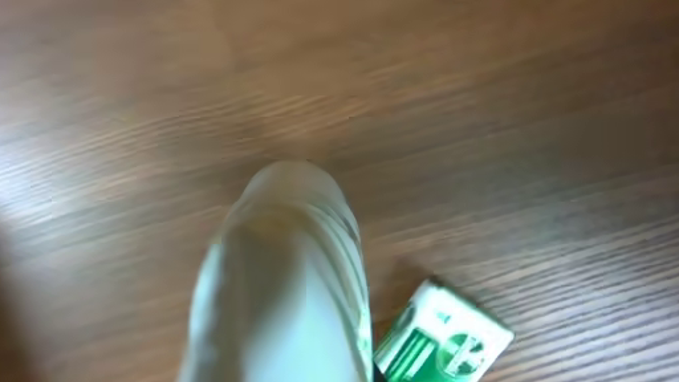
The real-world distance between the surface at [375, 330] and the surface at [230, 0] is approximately 22cm.
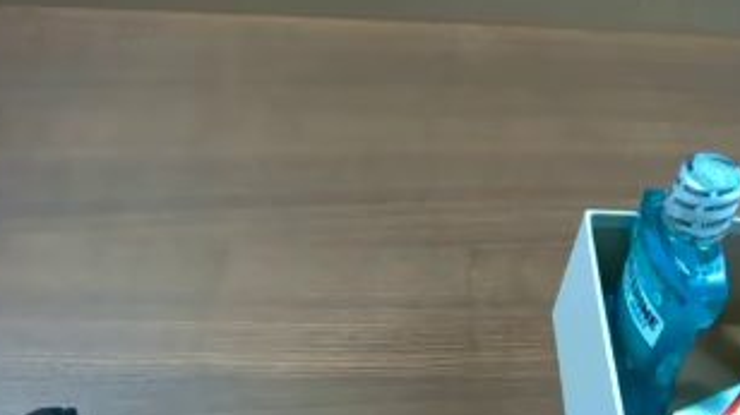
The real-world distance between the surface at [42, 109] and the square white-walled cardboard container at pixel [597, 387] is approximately 48cm.
